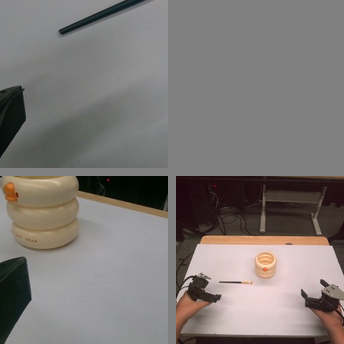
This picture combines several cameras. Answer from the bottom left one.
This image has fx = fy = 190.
Q1. Camera-to-cream ringed cup located at (40, 206) range in centimetres?
A1. Around 24 cm

Q2. Camera-to-spot at (89, 286) range in centimetres?
A2. Around 23 cm

Q3. Camera-to-spot at (140, 193) range in centimetres?
A3. Around 163 cm

Q4. Camera-to-spot at (157, 300) range in centimetres?
A4. Around 21 cm

Q5. Camera-to-spot at (165, 178) range in centimetres?
A5. Around 151 cm

Q6. Camera-to-spot at (34, 249) range in centimetres?
A6. Around 29 cm

Q7. Is the distance from the camera to the spot at (69, 193) smaller than the distance from the camera to the spot at (64, 316)? (yes/no)
A7. No

